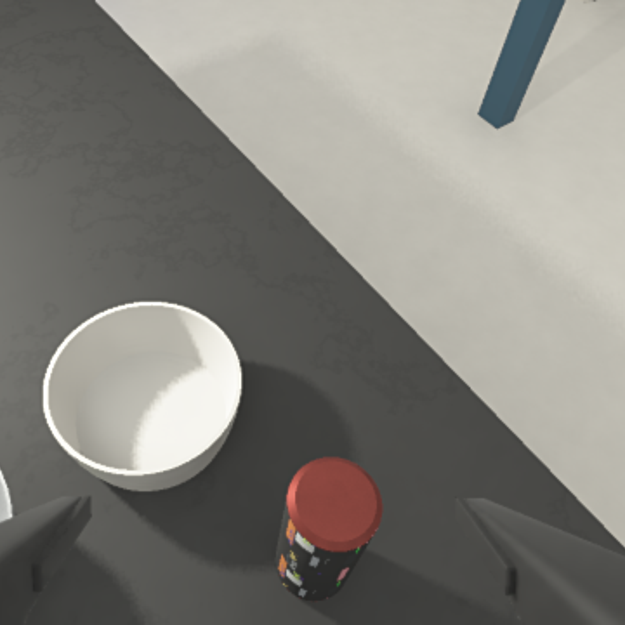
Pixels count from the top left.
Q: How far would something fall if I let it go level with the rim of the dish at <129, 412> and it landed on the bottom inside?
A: About 2.2 inches.
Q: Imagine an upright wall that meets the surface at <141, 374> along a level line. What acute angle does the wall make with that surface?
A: About 90 deg.
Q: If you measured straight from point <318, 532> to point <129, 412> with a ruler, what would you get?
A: About 9.0 inches.
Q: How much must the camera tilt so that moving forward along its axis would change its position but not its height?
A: About 54 deg.
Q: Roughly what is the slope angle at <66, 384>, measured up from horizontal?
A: About 80 deg.
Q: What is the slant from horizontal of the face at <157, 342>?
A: About 75 deg.
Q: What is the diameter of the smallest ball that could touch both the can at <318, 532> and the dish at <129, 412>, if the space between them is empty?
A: About 2.8 inches.
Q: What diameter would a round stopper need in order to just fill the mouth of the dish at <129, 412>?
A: About 5.5 inches.
